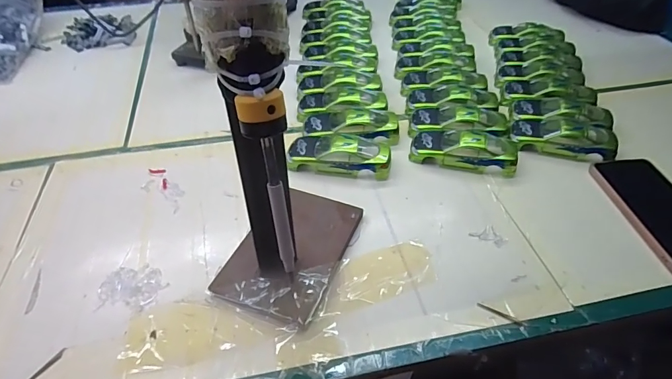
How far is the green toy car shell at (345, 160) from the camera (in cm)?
50.9
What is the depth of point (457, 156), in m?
0.501
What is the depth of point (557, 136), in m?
0.515
